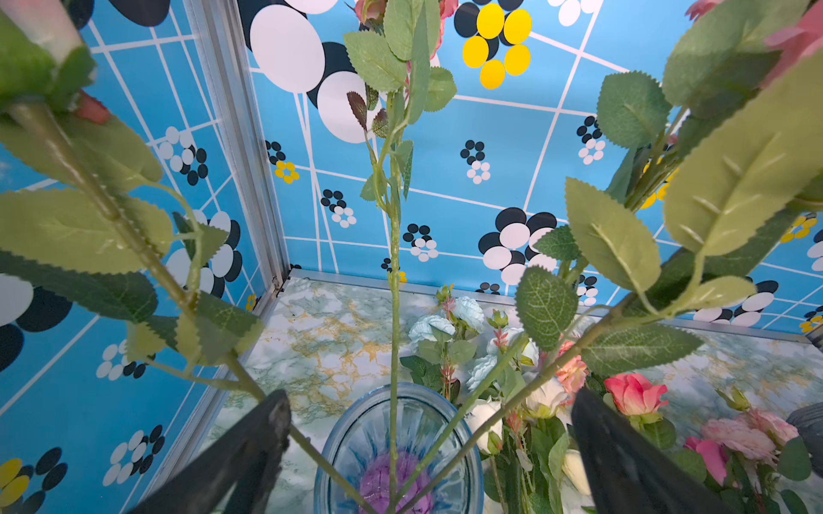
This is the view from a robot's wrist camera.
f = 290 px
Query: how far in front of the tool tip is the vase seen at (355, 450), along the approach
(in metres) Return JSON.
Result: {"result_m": 0.053}
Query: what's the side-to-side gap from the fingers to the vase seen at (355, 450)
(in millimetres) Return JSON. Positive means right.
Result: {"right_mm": -48}
